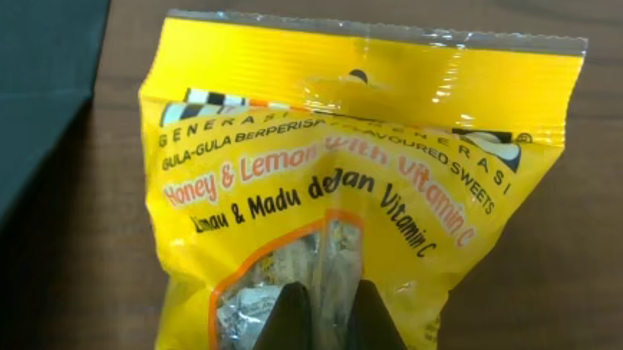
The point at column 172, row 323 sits 11.1 centimeters from the camera.
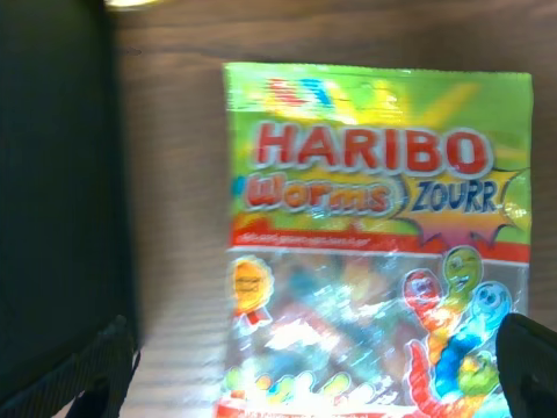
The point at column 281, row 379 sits 16.2 centimeters from the camera.
